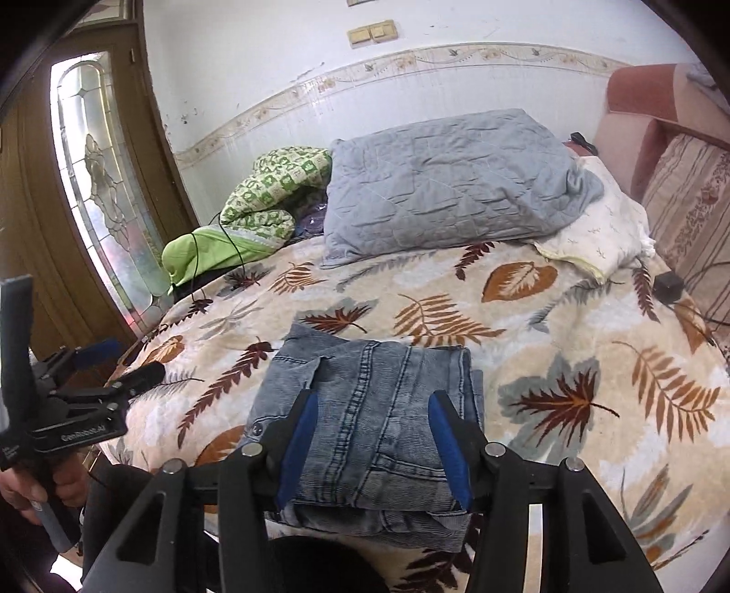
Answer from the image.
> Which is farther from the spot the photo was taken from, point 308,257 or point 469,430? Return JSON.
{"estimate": "point 308,257"}
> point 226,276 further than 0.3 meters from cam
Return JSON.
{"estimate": true}
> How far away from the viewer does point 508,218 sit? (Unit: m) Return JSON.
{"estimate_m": 0.482}
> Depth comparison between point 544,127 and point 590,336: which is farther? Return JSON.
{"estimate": "point 544,127"}
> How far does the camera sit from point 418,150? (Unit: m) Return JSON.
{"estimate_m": 0.572}
